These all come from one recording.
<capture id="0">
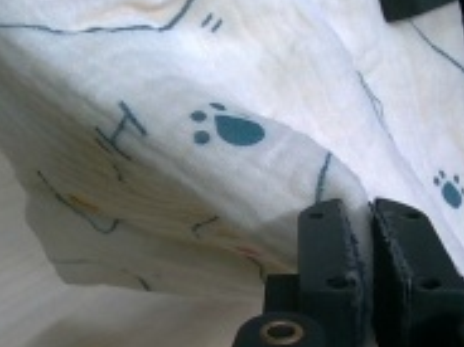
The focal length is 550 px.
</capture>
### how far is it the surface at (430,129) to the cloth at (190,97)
Straight line: 10.9 centimetres.

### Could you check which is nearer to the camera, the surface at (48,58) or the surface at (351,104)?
The surface at (48,58) sits closer.

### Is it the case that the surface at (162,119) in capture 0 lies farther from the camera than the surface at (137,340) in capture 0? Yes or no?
No.

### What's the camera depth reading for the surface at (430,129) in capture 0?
The depth is 18.5 centimetres.

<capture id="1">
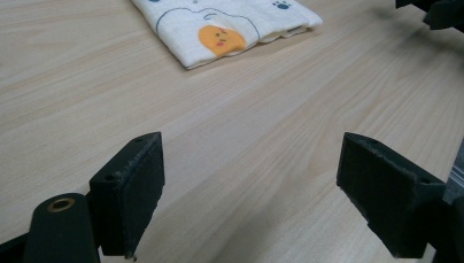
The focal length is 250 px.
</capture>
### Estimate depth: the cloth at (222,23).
Depth: 19.8 centimetres.

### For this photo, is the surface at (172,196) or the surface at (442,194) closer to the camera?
That would be the surface at (442,194).

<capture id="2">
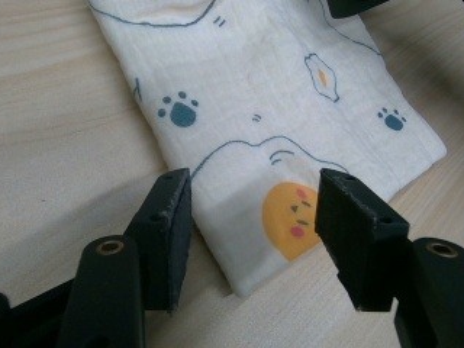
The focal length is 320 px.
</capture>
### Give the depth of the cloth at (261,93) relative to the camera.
The camera is 14.2 centimetres from the cloth at (261,93).

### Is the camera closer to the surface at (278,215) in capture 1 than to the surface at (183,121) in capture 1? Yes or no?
Yes.

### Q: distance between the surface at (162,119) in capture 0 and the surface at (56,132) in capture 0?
The distance is about 3.1 centimetres.

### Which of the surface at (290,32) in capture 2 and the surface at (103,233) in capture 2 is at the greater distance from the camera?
That would be the surface at (290,32) in capture 2.

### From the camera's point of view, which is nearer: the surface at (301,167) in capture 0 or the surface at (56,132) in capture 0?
the surface at (301,167) in capture 0

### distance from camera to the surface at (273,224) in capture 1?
The surface at (273,224) in capture 1 sits about 12.7 centimetres away.

